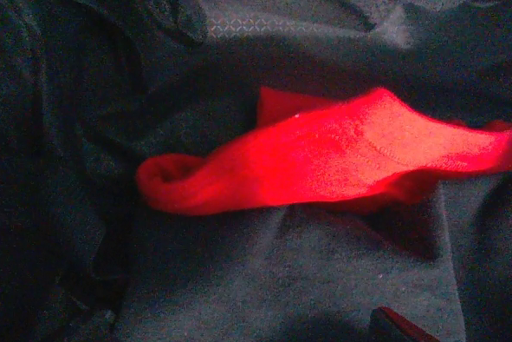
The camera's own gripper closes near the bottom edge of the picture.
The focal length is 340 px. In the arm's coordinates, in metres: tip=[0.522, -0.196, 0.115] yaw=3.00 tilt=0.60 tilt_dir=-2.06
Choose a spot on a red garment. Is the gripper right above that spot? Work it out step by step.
Red garment: pixel (346, 156)
Spot straight below the gripper: (224, 310)
Offset right in the image ~ 0.055 m
Offset up in the image ~ 0.059 m
Image right, in the arm's axes = (cos(yaw), sin(yaw)) = (cos(3.00), sin(3.00)) = (-0.990, 0.141)
Image up, in the arm's axes = (-sin(yaw), cos(yaw)) = (-0.141, -0.990)
Move = offset right * image right + offset up * image up = 0.055 * (-0.990, 0.141) + 0.059 * (-0.141, -0.990) = (-0.063, -0.051) m
New position = tip + move = (0.522, -0.196) + (-0.063, -0.051) = (0.459, -0.247) m
Length of the move = sqrt((-0.063)**2 + (-0.051)**2) = 0.081 m
Lined up (within 0.02 m)? 0.081 >= 0.02, so no
